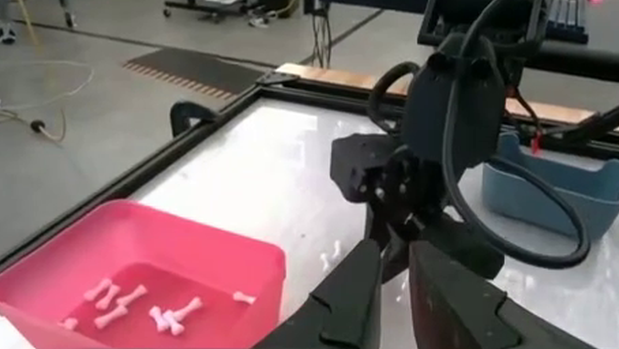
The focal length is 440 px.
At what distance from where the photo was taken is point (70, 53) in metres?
3.576

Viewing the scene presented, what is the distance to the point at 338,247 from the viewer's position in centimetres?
45.1

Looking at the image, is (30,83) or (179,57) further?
(179,57)

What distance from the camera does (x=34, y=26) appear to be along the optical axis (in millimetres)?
4145

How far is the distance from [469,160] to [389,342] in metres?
0.180

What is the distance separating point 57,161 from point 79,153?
10.3 cm

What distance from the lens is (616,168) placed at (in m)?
0.465

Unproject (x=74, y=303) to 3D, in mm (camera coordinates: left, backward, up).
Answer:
(198, -393, -110)

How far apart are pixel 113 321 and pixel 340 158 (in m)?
0.234

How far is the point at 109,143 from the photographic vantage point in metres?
2.390

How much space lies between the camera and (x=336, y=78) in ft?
2.666

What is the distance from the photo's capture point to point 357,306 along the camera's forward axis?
0.070 metres

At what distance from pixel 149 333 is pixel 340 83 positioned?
21.42 inches

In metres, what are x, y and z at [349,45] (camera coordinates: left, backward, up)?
(-0.337, -3.617, 1.053)

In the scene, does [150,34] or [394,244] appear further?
[150,34]

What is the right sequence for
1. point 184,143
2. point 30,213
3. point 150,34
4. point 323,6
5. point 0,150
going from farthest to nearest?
1. point 150,34
2. point 0,150
3. point 30,213
4. point 323,6
5. point 184,143

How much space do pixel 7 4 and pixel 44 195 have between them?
9.075ft

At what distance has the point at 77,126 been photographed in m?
2.576

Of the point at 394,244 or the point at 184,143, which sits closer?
the point at 394,244

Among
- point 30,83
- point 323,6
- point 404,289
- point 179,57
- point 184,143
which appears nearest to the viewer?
point 404,289

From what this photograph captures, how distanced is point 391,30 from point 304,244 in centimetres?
387.3

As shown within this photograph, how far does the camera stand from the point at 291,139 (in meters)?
0.647

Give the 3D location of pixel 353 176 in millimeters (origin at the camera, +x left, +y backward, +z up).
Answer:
(-32, -312, -2)
